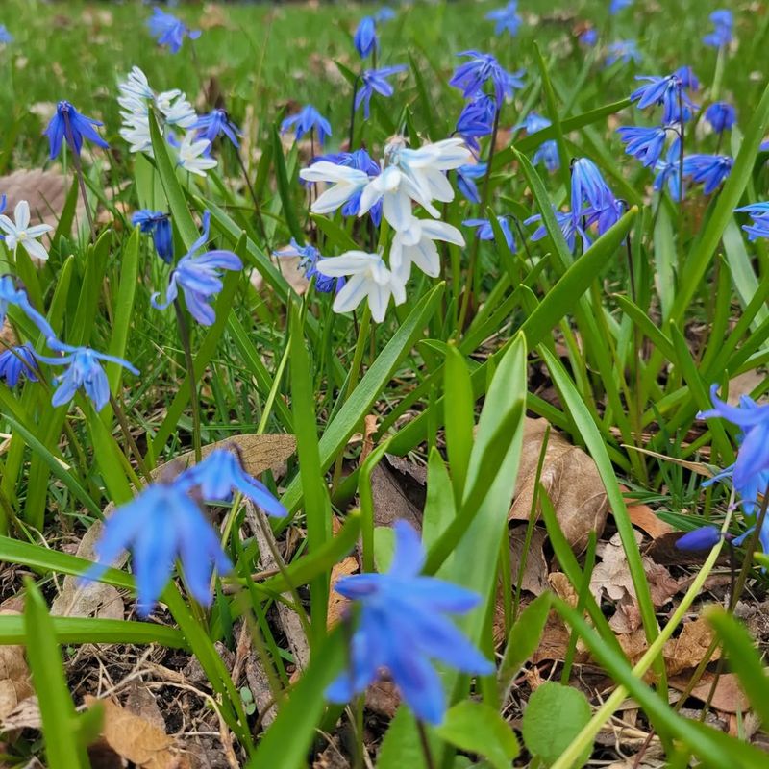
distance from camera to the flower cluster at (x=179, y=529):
196 mm
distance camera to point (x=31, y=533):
329 mm
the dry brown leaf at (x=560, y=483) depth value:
335 mm
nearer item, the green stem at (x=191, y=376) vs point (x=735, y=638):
Point (x=735, y=638)
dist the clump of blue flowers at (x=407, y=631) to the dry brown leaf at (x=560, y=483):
161 mm
